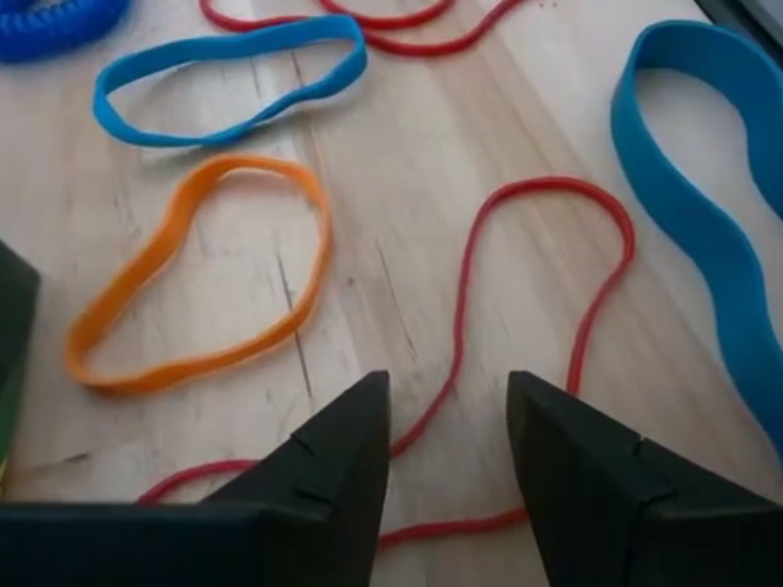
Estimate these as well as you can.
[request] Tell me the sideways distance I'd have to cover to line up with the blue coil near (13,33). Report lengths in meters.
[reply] Left by 0.118 meters
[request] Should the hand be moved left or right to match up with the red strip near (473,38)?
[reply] Right
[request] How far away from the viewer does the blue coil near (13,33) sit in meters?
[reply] Roughly 0.144 meters
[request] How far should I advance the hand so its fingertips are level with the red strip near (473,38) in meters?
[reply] Roughly 0.077 meters
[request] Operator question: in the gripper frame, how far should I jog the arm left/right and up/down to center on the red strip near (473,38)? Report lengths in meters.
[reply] Right by 0.010 meters; up by 0.075 meters
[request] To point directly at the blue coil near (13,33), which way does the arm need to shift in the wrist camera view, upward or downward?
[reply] Up
